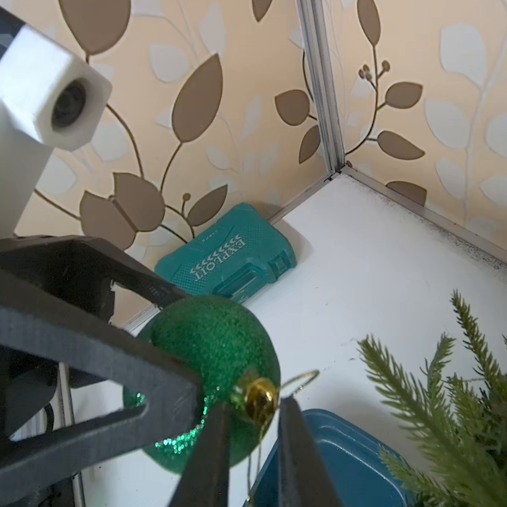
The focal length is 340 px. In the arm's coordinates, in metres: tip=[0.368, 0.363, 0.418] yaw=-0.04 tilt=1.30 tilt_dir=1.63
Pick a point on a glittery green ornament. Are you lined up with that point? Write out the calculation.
Glittery green ornament: pixel (214, 346)
Going straight down, the gripper lands at: (255, 431)
Offset right in the picture ≈ -0.009 m
Offset up in the picture ≈ 0.020 m
Picture right, in the arm's axes = (cos(yaw), sin(yaw)) = (cos(-0.04), sin(-0.04)) = (0.999, -0.040)
Picture up, in the arm's axes = (-sin(yaw), cos(yaw)) = (0.040, 0.999)
Move = offset right × picture right + offset up × picture up = -0.009 × (0.999, -0.040) + 0.020 × (0.040, 0.999) = (-0.008, 0.020) m
Goal = tip + move = (0.368, 0.363) + (-0.008, 0.020) = (0.360, 0.383) m
Length of the move = √((-0.008)² + 0.020²) = 0.022 m
Lined up (within 0.02 m)? 0.022 ≥ 0.02, so no
